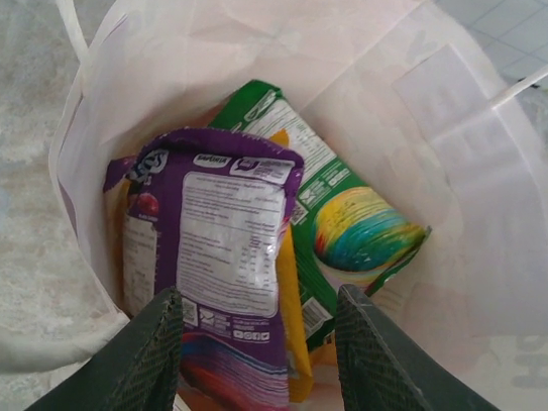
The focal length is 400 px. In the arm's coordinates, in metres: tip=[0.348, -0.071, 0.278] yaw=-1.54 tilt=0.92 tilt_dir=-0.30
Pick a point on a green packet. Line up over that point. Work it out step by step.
Green packet: at (350, 238)
Going straight down, the gripper lands at: (133, 321)
Error right in the picture ~ 0.100 m
Error up in the picture ~ 0.043 m
Picture right, in the arm's axes = (cos(yaw), sin(yaw)) = (cos(-1.54), sin(-1.54)) = (0.031, -1.000)
Picture up, in the arm's axes = (-sin(yaw), cos(yaw)) = (1.000, 0.031)
Move = error right * picture right + error up * picture up = 0.100 * (0.031, -1.000) + 0.043 * (1.000, 0.031) = (0.046, -0.099) m
Goal = tip + move = (0.348, -0.071) + (0.046, -0.099) = (0.394, -0.170) m
Distance to move = sqrt(0.046**2 + (-0.099)**2) = 0.109 m
Already lined up (within 0.02 m)? 0.109 >= 0.02, so no
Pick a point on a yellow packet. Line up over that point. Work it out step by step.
Yellow packet: at (301, 380)
Going straight down, the gripper lands at: (133, 321)
Error right in the picture ~ 0.075 m
Error up in the picture ~ -0.032 m
Picture right, in the arm's axes = (cos(yaw), sin(yaw)) = (cos(-1.54), sin(-1.54)) = (0.031, -1.000)
Picture up, in the arm's axes = (-sin(yaw), cos(yaw)) = (1.000, 0.031)
Move = error right * picture right + error up * picture up = 0.075 * (0.031, -1.000) + (-0.032) * (1.000, 0.031) = (-0.030, -0.076) m
Goal = tip + move = (0.348, -0.071) + (-0.030, -0.076) = (0.318, -0.147) m
Distance to move = sqrt((-0.030)**2 + (-0.076)**2) = 0.082 m
Already lined up (within 0.02 m)? 0.082 >= 0.02, so no
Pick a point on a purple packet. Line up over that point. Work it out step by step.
Purple packet: at (211, 193)
Going straight down, the gripper lands at: (133, 321)
Error right in the picture ~ 0.010 m
Error up in the picture ~ 0.055 m
Picture right, in the arm's axes = (cos(yaw), sin(yaw)) = (cos(-1.54), sin(-1.54)) = (0.031, -1.000)
Picture up, in the arm's axes = (-sin(yaw), cos(yaw)) = (1.000, 0.031)
Move = error right * picture right + error up * picture up = 0.010 * (0.031, -1.000) + 0.055 * (1.000, 0.031) = (0.055, -0.008) m
Goal = tip + move = (0.348, -0.071) + (0.055, -0.008) = (0.403, -0.079) m
Distance to move = sqrt(0.055**2 + (-0.008)**2) = 0.056 m
Already lined up (within 0.02 m)? 0.056 >= 0.02, so no
